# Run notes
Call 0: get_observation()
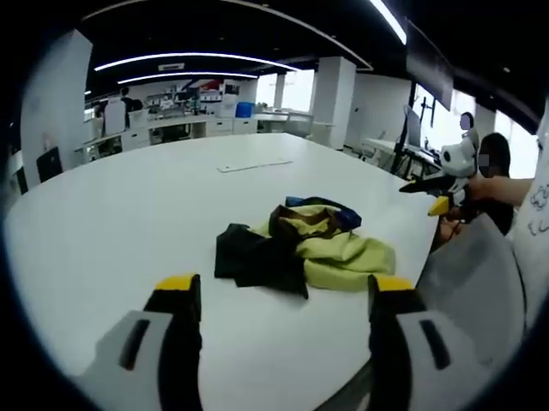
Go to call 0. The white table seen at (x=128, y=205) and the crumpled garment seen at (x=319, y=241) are four hundred forty-eight millimetres apart.
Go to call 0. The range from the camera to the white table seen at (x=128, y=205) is three hundred thirty-two millimetres.
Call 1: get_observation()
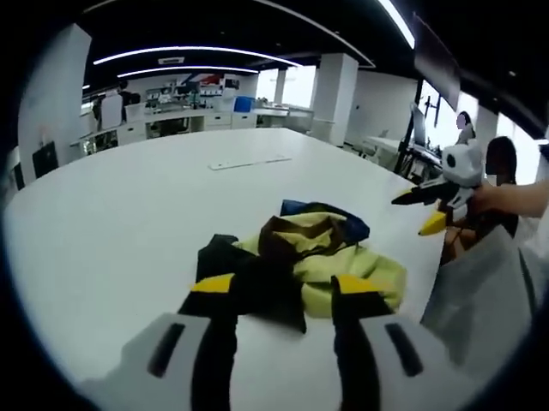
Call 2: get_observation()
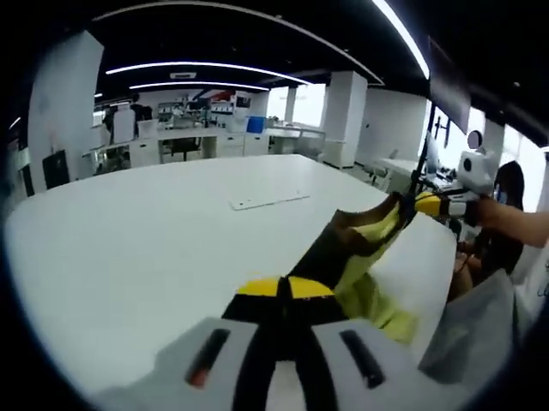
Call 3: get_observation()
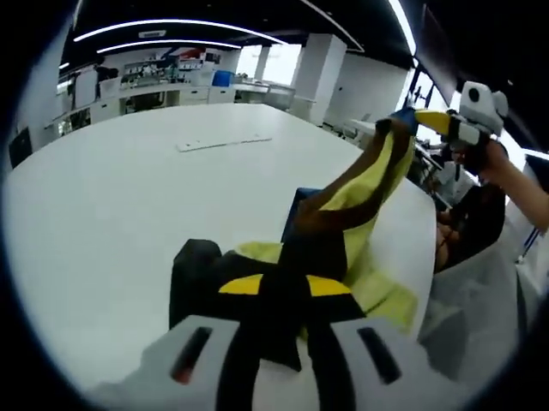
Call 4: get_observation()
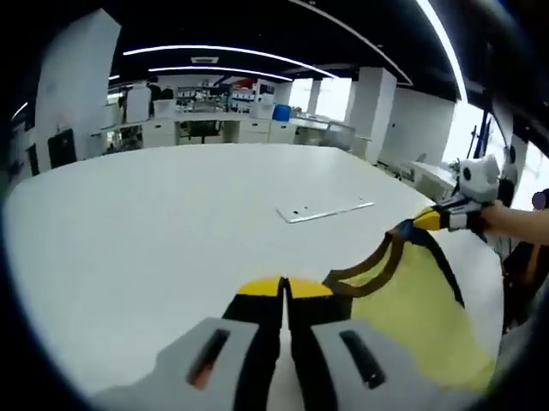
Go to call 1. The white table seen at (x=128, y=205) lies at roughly two hundred ninety-four millimetres from the camera.
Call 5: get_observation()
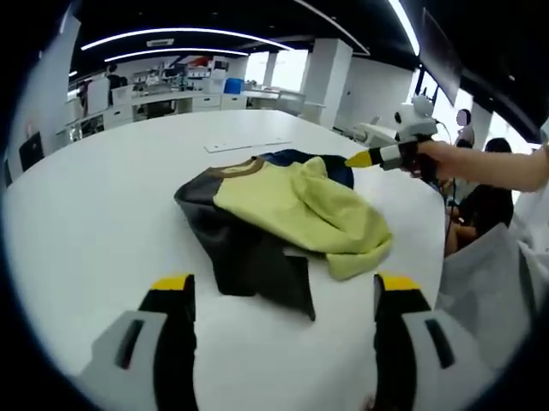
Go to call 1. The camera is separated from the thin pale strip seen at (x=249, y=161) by five hundred eighty-two millimetres.
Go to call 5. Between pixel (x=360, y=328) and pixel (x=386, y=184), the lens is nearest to pixel (x=360, y=328).
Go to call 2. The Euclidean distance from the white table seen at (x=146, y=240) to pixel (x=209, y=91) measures seven thousand one hundred thirty-four millimetres.
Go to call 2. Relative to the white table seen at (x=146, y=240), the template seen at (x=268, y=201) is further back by two hundred fifty-nine millimetres.
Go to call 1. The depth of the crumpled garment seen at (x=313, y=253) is two hundred thirty-eight millimetres.
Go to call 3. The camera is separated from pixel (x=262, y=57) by five thousand two hundred sixteen millimetres.
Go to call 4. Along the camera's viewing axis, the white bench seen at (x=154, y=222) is two hundred sixty-eight millimetres out.
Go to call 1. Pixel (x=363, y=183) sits five hundred sixty-seven millimetres from the camera.
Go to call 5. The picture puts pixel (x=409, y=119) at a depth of two hundred twenty-three millimetres.
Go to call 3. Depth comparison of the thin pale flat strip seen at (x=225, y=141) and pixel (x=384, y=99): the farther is pixel (x=384, y=99).
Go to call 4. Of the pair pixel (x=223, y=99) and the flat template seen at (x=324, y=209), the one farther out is pixel (x=223, y=99).
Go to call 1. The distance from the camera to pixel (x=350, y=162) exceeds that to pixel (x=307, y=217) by four hundred fifty-seven millimetres.
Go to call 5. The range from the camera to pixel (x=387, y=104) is three thousand seven hundred sixty-six millimetres.
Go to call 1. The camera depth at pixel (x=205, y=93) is five thousand two hundred one millimetres.
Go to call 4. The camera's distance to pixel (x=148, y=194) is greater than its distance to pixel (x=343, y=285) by one hundred eighteen millimetres.
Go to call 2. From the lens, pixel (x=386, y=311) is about two hundred twenty-six millimetres away.
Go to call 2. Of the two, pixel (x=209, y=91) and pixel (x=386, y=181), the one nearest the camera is pixel (x=386, y=181).
